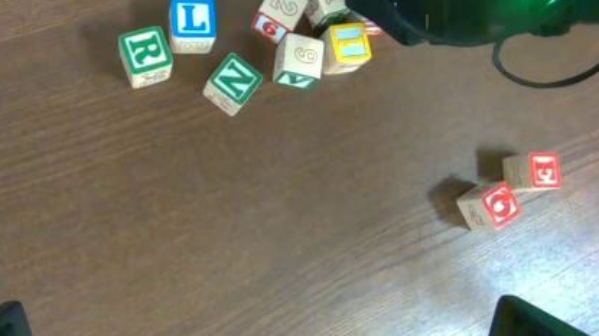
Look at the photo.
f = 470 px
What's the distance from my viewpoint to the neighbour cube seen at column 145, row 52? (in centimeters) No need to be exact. 32 centimeters.
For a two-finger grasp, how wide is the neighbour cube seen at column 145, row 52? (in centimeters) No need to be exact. 3 centimeters.
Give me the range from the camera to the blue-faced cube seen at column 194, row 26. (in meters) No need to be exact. 0.33 meters.
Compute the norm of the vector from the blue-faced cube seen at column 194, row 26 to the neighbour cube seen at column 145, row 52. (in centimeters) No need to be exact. 4 centimeters.
